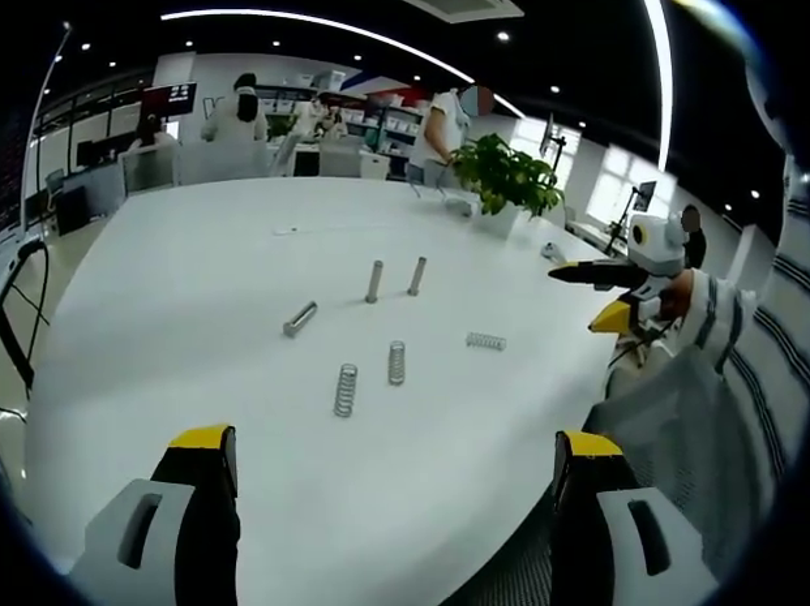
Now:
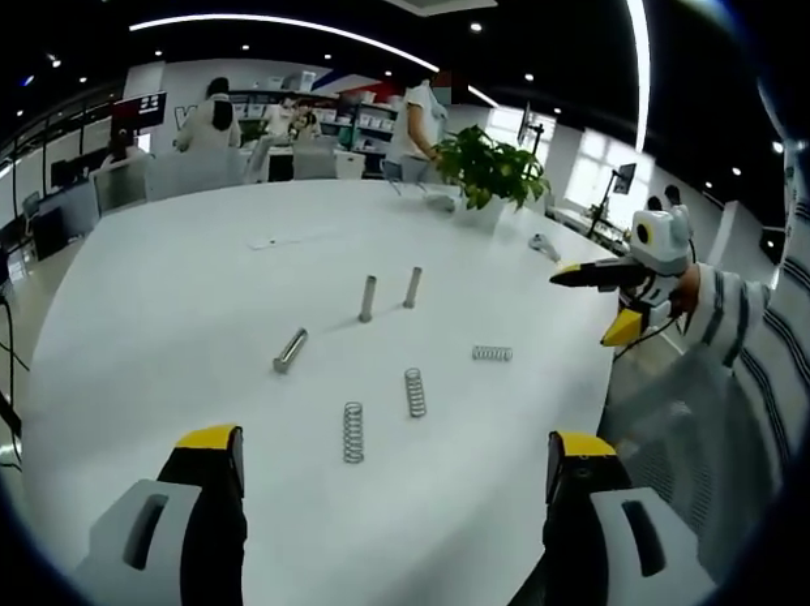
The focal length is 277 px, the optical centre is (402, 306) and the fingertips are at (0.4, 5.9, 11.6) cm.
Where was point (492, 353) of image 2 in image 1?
[485, 341]
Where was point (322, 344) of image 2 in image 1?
[329, 317]
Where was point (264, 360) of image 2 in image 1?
[275, 325]
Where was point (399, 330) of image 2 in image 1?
[402, 313]
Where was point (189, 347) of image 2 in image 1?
[207, 311]
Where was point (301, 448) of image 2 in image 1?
[298, 400]
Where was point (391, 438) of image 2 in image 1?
[382, 403]
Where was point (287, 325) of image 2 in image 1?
[299, 299]
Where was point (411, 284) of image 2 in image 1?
[416, 273]
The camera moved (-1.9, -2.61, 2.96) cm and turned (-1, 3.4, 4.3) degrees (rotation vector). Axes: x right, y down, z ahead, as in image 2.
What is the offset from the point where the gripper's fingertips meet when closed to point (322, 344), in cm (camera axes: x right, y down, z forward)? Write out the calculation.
In image 1: (329, 317)
Lens distortion: small
With the camera's turn undone = (329, 317) rotated by (1, -3.4, -4.3) degrees = (312, 318)
Disparity in y = 318 - 344 = -26 px
Pixels from centre = 318 - 306 = 12 px
Depth = (focal length * move down - pixels from centre * move ahead) / disparity = (277 * (-2.61) - 12 * 2.96) / (-26) = (-722.97 - 35.52) / (-26) = -758.49 / (-26) = 29.2 cm
Right of the camera ~ -8.7 cm
Down from the camera ~ 4.1 cm
Offset = (right, down, depth) - fingertips = (-8.7, 4.1, 29.2) - (0.4, 5.9, 11.6) = (-9.1, -1.8, 17.6) cm
Would closing now pinch that exact spot? no
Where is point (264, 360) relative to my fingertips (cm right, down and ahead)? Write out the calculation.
In image 1: (275, 325)
Lens distortion: too large to triangulate
Depth ~ 25.3 cm
Right of the camera ~ -14.0 cm
Down from the camera ~ 5.4 cm
Offset = (right, down, depth) - fingertips = (-14.0, 5.4, 25.3) - (0.4, 5.9, 11.6) = (-14.4, -0.5, 13.7) cm
Would closing now pinch that exact spot? no
